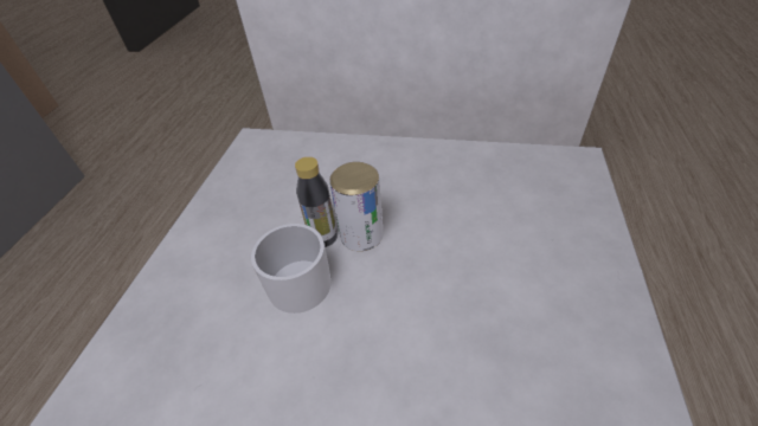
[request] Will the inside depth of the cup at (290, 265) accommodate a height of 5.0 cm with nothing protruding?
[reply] Yes.
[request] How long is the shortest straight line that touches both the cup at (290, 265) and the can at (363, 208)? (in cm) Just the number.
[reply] 4.2
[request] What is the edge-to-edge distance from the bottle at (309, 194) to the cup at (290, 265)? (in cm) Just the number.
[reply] 2.4
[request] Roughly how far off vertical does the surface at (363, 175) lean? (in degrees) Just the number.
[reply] 90
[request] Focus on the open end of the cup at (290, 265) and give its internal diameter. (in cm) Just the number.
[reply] 8.2
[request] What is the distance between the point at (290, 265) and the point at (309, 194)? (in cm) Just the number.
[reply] 11.7
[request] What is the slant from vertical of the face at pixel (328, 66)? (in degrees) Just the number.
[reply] 0
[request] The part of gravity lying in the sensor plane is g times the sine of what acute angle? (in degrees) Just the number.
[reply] 45
